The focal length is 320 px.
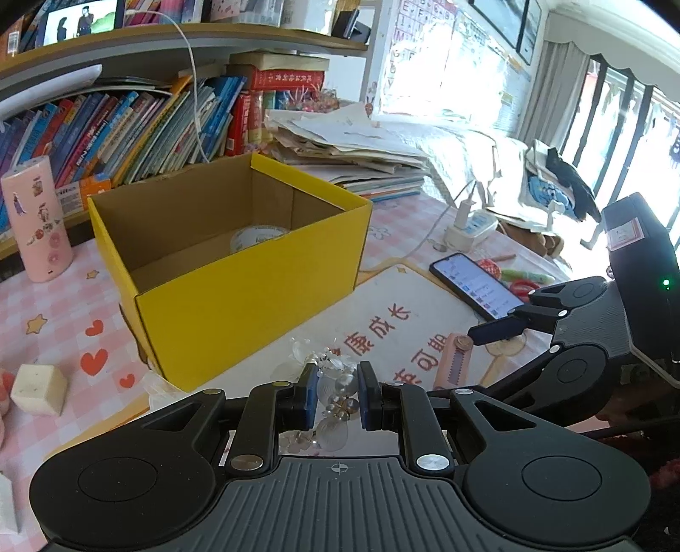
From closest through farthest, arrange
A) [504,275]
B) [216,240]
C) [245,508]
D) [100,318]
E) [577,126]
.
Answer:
[245,508] < [100,318] < [216,240] < [504,275] < [577,126]

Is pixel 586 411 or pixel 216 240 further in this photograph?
pixel 216 240

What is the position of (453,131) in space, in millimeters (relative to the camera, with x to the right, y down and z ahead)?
(576, -836, 1419)

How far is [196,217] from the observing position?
0.39m

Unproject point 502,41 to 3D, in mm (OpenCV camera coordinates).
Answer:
(1152, -1814, 1523)

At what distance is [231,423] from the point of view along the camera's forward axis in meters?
0.09

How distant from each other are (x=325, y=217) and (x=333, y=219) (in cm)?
8.7

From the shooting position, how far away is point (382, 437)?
0.24 m

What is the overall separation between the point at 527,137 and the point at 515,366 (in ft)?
11.99

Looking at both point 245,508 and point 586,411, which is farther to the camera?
point 586,411

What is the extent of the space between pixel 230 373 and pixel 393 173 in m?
0.48

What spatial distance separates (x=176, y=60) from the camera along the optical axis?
469mm

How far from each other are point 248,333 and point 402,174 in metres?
0.48

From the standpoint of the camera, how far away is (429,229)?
1.853ft

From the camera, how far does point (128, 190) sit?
293mm

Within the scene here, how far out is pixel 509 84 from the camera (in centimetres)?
198.4

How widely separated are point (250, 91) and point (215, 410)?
2.299ft

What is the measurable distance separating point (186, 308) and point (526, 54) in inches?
128.25

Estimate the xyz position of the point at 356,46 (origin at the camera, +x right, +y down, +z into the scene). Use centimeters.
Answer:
(3.2, -56.7, 56.9)

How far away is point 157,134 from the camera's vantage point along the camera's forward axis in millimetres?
459

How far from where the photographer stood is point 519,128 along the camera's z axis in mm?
2722

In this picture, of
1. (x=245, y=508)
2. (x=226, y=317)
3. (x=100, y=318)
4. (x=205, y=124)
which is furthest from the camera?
(x=205, y=124)
